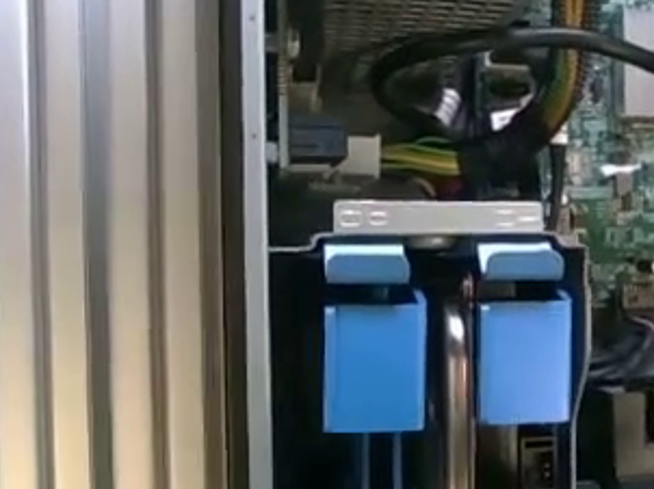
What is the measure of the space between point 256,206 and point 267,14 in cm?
4.8

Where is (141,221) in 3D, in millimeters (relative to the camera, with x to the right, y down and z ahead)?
(-68, -8, 334)

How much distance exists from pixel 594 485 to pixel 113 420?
0.182m

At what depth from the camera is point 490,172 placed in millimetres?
250

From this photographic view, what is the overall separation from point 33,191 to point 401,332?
0.659 feet

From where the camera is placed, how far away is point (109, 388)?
33.3 centimetres

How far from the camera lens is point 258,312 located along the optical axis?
16.0 centimetres

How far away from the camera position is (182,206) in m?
0.336

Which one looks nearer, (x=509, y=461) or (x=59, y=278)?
(x=509, y=461)

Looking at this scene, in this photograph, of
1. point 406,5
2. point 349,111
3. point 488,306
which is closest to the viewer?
point 488,306

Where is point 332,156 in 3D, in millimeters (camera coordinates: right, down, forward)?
(2, -19, 193)

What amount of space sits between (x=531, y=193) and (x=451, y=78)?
0.230 ft

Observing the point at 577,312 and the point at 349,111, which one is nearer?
the point at 577,312

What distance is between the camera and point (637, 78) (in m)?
0.307

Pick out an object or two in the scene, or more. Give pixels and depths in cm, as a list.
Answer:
- blue-framed disk [525,364]: 17.7 cm

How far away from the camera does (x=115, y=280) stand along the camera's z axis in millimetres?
334

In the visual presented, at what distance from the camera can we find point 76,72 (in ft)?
1.094

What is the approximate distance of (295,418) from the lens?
7.40 inches
